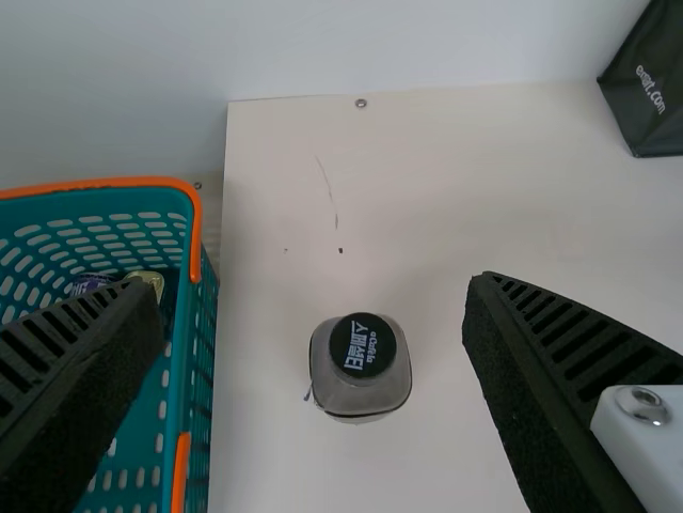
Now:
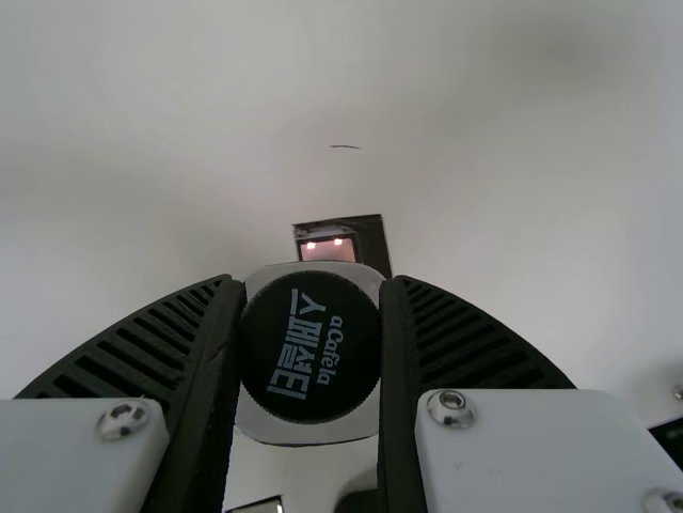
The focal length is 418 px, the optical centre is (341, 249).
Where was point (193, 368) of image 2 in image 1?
on the gripper
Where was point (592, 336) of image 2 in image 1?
out of view
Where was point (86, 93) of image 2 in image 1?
[400, 278]
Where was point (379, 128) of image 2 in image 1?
[619, 305]
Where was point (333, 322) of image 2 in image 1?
moved
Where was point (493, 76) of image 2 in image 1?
out of view
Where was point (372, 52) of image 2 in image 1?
[604, 244]
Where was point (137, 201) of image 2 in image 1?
[437, 357]
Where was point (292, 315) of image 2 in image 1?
moved
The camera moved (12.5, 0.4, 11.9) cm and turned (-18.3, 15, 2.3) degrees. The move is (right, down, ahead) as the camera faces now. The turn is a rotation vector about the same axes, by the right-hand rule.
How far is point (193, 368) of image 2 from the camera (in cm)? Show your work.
In image 1: it moves with the camera, so can't triangulate
Estimated depth ≈ 8.5 cm
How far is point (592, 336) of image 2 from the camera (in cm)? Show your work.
In image 1: out of view, so can't triangulate
Estimated depth ≈ 35.0 cm
